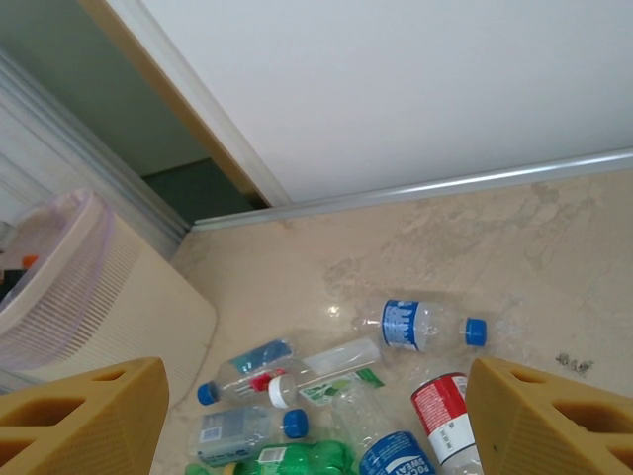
**Question:** Sweeping a vertical line from the image's left edge toward its right, would it reach the blue Pocari bottle at pixel (427, 327) before the green bottle at pixel (328, 457)?
**Answer:** no

**Question:** Looking at the front of a transparency of this image, is the green bottle at pixel (328, 457) on the right or left of the blue Pocari bottle at pixel (427, 327)?
**Answer:** left

**Question:** Which is nearer to bumping into the top border of the picture: the blue Pocari bottle at pixel (427, 327) or the blue cap at pixel (295, 420)?
**Answer:** the blue Pocari bottle

